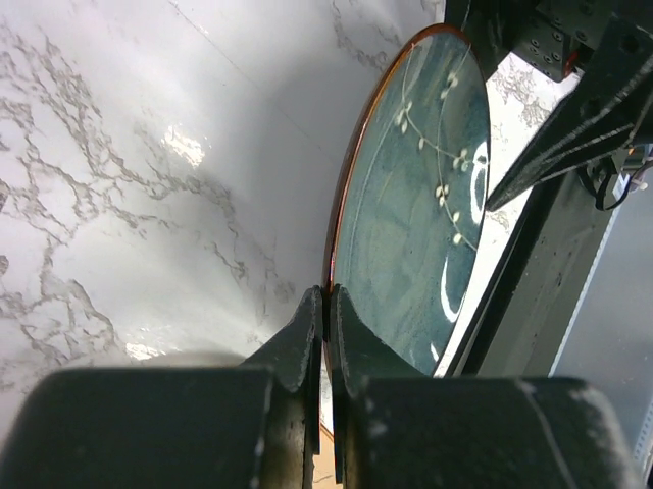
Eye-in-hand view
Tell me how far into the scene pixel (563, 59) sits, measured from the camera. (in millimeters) Approximately 216 millimeters
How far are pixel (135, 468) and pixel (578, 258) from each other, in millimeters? Approximately 477 millimeters
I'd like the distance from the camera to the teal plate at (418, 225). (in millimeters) Approximately 230 millimeters
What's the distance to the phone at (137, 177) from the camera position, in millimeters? Not found
